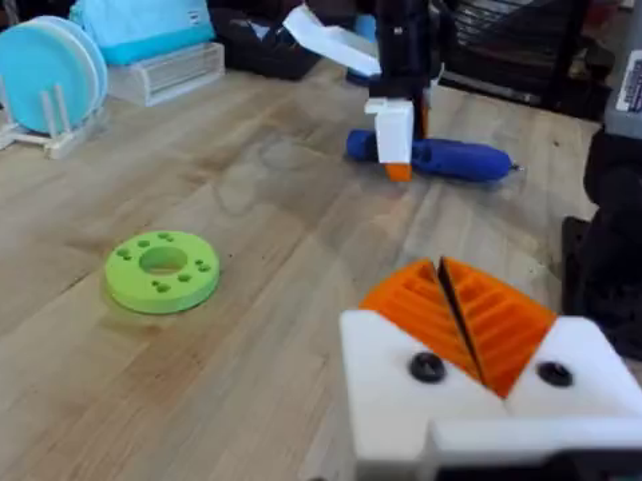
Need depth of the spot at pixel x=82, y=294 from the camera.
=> 38.4 centimetres.
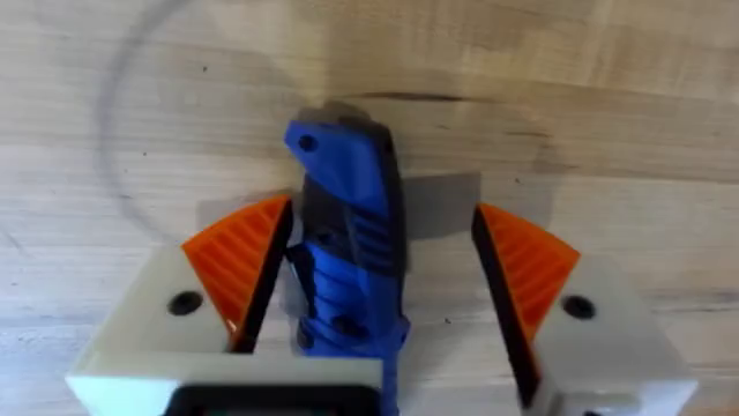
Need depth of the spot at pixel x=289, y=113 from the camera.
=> 18.9 centimetres.
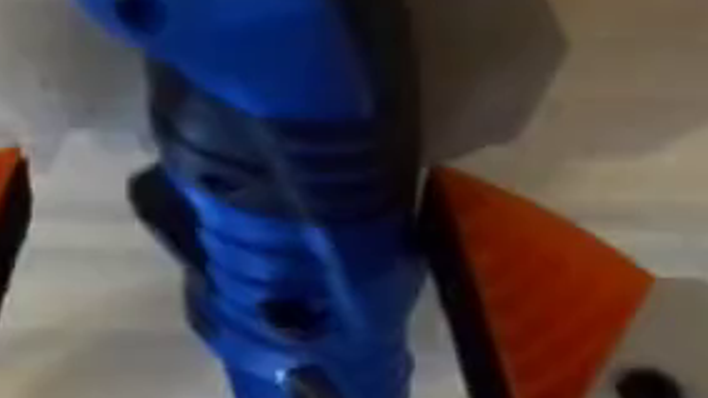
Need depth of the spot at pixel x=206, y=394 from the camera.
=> 31.8 centimetres.
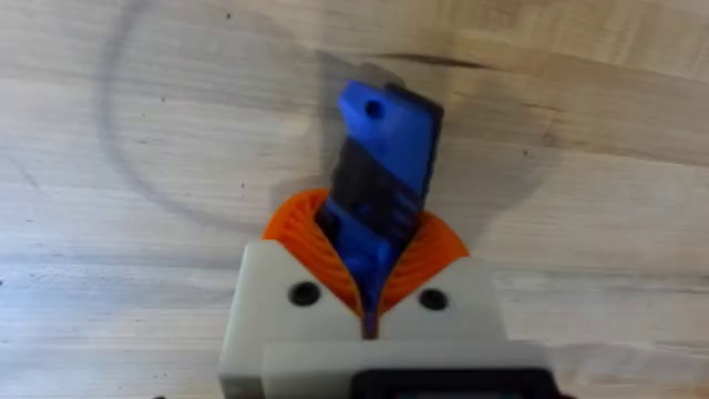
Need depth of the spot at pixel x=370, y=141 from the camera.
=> 16.9 centimetres.
